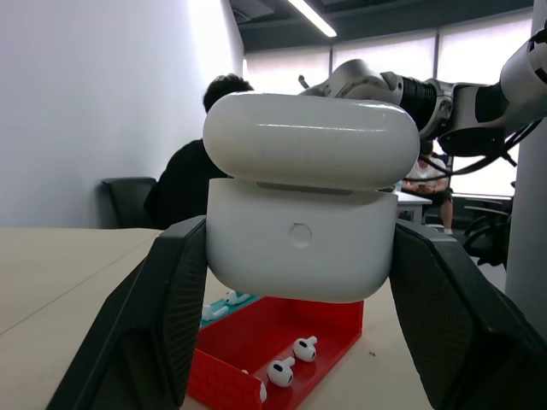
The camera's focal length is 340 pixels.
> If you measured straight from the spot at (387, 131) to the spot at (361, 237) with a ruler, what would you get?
around 2.7 cm
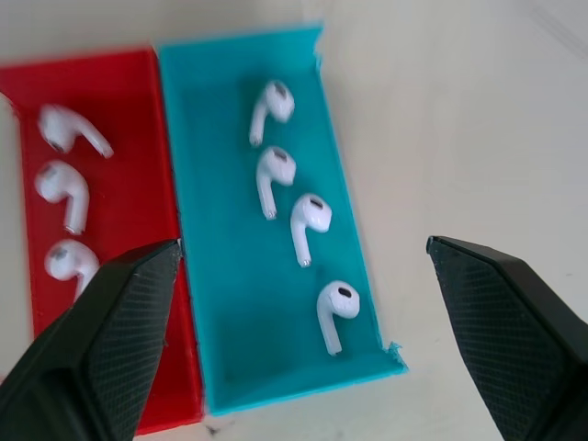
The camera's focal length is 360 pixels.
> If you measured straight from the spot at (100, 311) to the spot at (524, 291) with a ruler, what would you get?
around 7.7 cm
